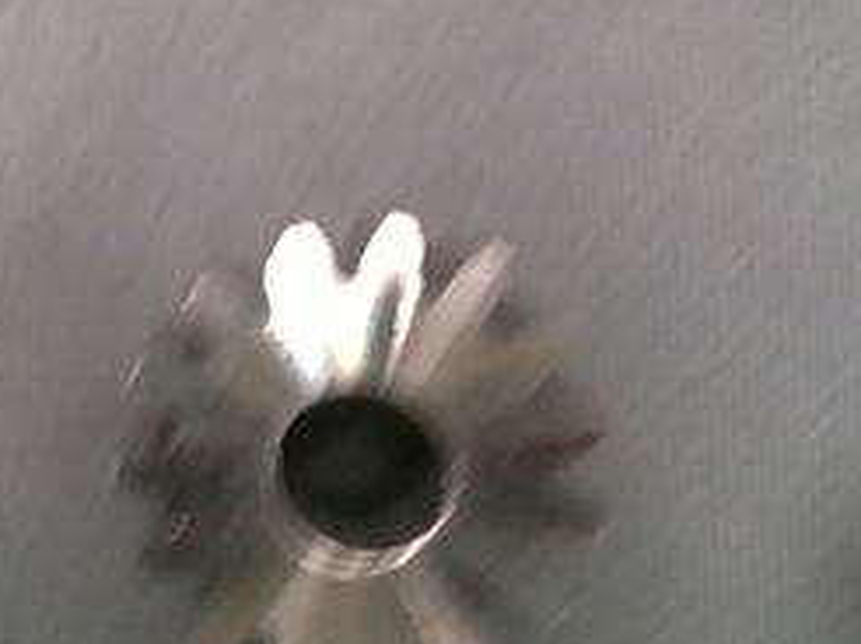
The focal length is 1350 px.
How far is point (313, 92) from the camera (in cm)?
13.6
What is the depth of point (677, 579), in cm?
14.0
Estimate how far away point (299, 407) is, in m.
0.116
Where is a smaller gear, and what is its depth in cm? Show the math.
Location: (330, 530)
Endpoints: (173, 568), (558, 368)
Size in pixels = sqrt((558 - 173)^2 + (568 - 368)^2) = 434 px
Physical size ≈ 3.8 cm
Depth = focal length * physical size / size in pixels = 1350 * 3.8 / 434 = 11.8 cm
